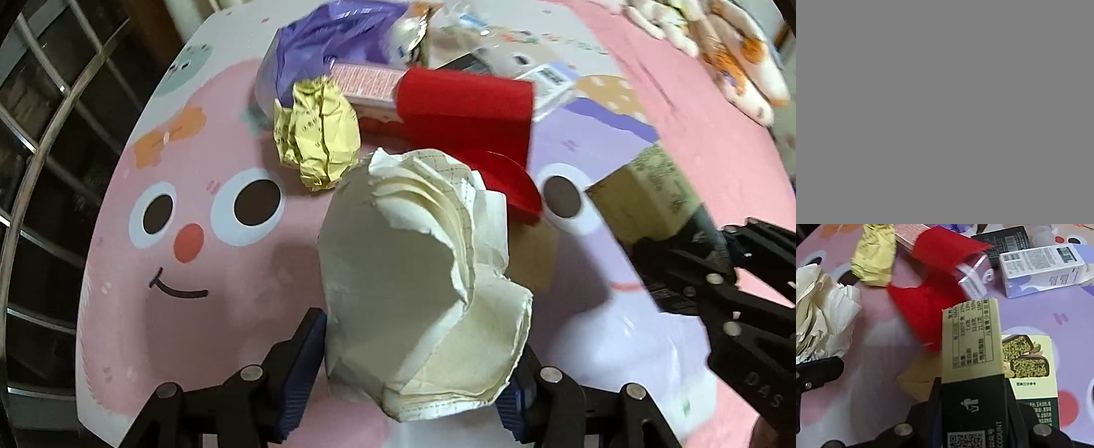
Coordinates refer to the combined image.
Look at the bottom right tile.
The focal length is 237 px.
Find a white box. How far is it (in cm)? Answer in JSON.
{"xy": [1044, 270], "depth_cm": 22.0}
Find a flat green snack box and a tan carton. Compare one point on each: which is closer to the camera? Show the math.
Flat green snack box: pixel (1032, 366), depth: about 15.4 cm
Tan carton: pixel (917, 382), depth: about 18.6 cm
Compare the depths: 15.4 < 18.6
Closer to the camera: flat green snack box
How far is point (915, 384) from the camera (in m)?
0.18
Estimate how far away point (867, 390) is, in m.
0.21
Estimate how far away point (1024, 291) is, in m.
0.24
